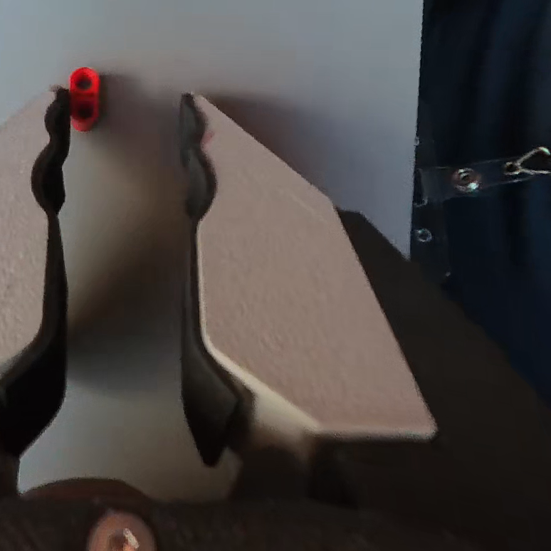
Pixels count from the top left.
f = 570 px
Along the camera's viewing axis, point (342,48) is 7 inches out.
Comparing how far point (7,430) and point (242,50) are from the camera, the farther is point (242,50).
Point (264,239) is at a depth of 4 inches.
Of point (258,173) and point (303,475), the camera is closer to point (303,475).
